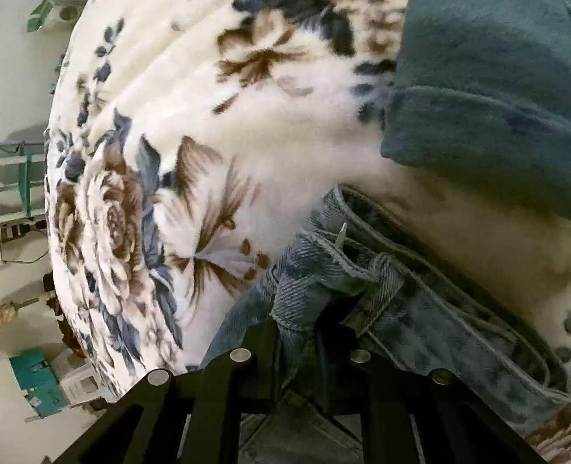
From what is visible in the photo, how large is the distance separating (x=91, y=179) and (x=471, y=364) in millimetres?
349

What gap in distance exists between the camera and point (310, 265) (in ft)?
0.32

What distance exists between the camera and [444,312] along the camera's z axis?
8.9cm

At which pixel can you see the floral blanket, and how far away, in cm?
(213,134), 14.5 cm

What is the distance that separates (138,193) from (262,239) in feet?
0.40

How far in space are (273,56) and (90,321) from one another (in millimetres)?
427

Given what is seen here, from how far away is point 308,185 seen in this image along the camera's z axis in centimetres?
12.4

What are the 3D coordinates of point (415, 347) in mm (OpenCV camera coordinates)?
(54, 49, 95)

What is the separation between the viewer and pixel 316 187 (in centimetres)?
12.2

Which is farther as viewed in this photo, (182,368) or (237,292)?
(182,368)

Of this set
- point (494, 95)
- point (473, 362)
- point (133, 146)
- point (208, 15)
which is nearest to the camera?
point (494, 95)

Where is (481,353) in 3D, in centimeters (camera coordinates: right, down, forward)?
(8.1, 5.1, 8.0)

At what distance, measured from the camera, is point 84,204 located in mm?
253

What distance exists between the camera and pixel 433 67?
0.07m

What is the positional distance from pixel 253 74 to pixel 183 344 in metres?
0.20

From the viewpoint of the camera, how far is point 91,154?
0.746ft

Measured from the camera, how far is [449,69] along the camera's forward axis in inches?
2.43

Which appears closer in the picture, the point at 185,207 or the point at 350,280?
the point at 350,280
